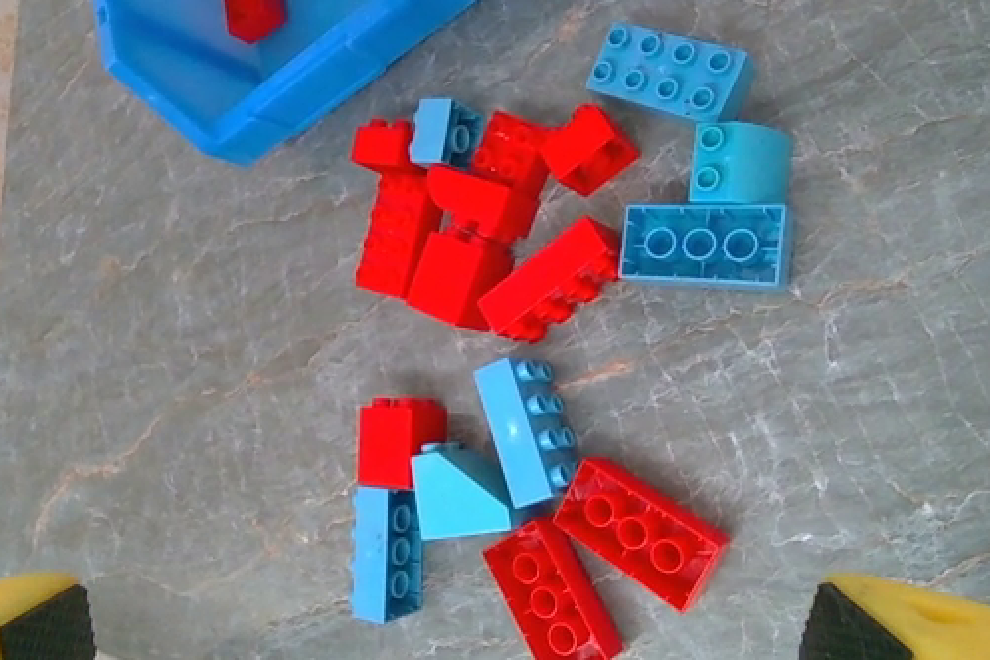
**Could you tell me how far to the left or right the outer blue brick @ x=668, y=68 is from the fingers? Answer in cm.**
right 9.5 centimetres

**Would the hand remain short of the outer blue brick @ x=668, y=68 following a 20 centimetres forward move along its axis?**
yes

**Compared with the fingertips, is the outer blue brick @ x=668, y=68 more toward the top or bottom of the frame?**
top

